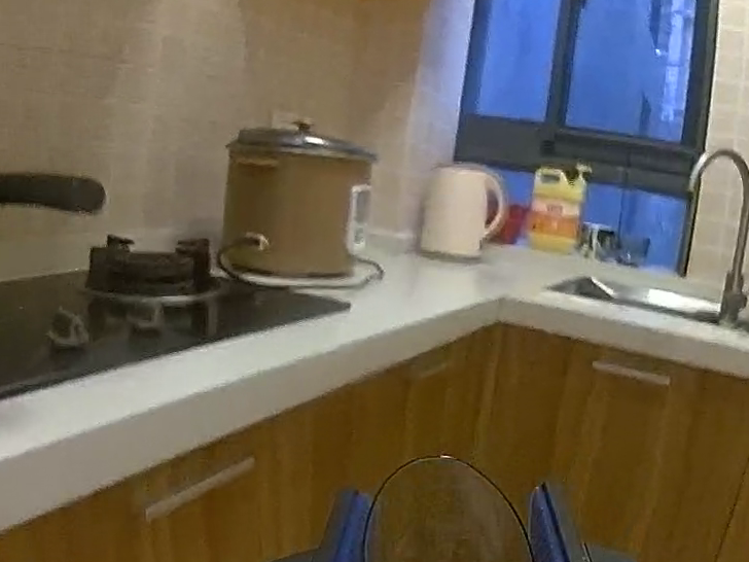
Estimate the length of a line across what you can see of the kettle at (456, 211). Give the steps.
Real size ≈ 20.8 cm
Edges: (423, 206), (504, 220)
Apparent size = sqrt((504 - 423)^2 + (220 - 206)^2) = 82 px
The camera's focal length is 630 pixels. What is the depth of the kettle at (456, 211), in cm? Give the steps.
Depth = focal length * real size / apparent size = 630 * 20.8 / 82 = 159.8 cm
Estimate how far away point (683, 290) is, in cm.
152.2
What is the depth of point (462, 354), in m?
1.07
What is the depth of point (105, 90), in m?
0.90
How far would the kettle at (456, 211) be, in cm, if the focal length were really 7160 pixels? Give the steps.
Depth = focal length * real size / apparent size = 7160 * 20.8 / 82 = 1816.2 cm
